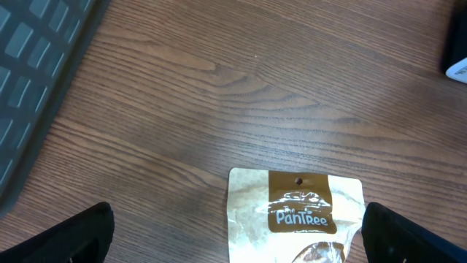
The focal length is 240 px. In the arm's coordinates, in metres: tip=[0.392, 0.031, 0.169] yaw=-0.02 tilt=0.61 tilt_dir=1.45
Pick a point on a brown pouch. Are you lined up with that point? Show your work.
Brown pouch: pixel (295, 211)
Going straight down, the gripper lands at: (221, 184)
Gap right in the picture ≈ 0.077 m
Gap up in the picture ≈ -0.025 m
Picture right, in the arm's axes = (cos(yaw), sin(yaw)) = (cos(-0.02), sin(-0.02)) = (1.000, -0.020)
Picture up, in the arm's axes = (-sin(yaw), cos(yaw)) = (0.020, 1.000)
Move = gap right × picture right + gap up × picture up = 0.077 × (1.000, -0.020) + (-0.025) × (0.020, 1.000) = (0.076, -0.027) m
Goal = tip + move = (0.392, 0.031) + (0.076, -0.027) = (0.468, 0.004) m
Distance to move = √(0.076² + (-0.027)²) = 0.081 m
Lined up (within 0.02 m)? 0.081 ≥ 0.02, so no
